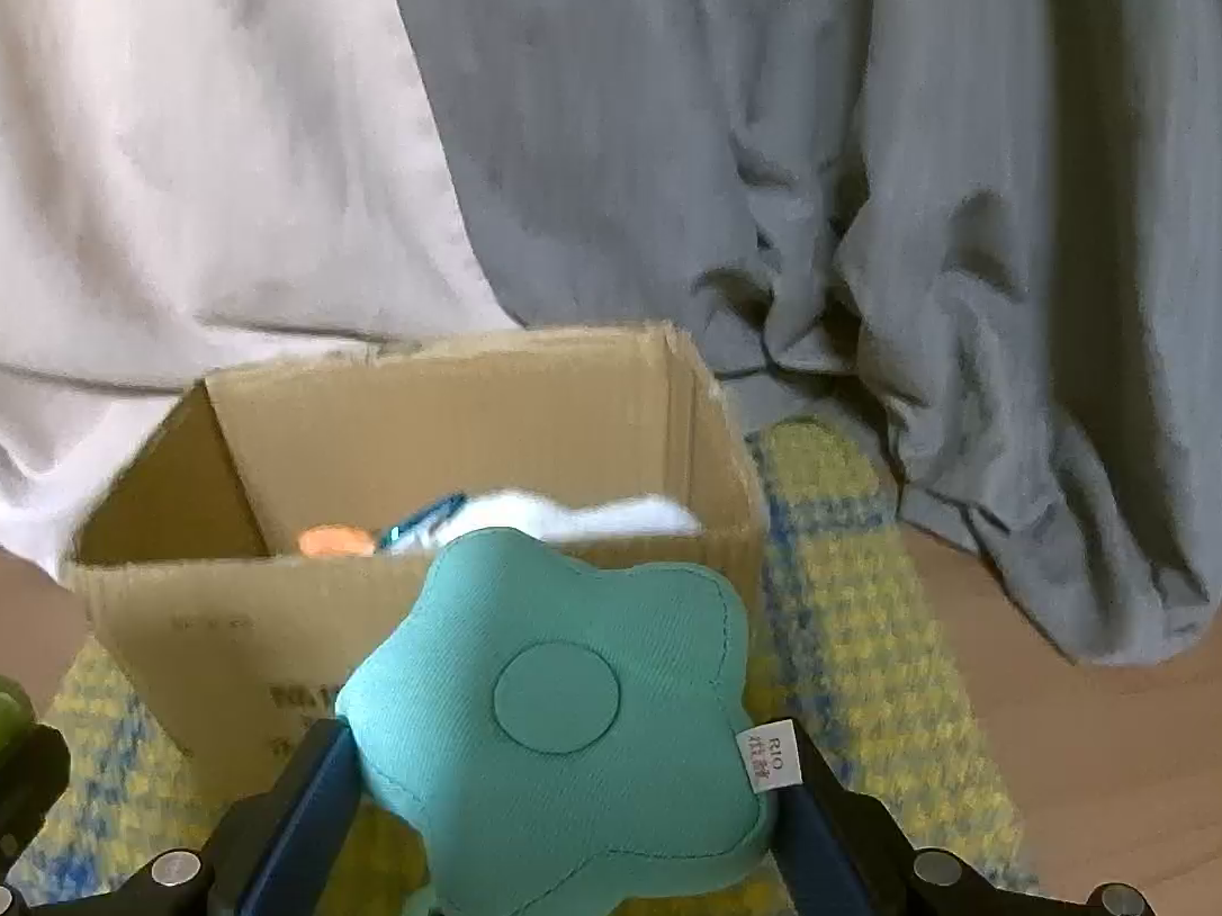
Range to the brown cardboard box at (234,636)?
~8.4 inches
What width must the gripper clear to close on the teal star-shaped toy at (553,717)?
~2.6 inches
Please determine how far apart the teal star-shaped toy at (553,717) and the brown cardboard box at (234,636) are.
~5.8 inches
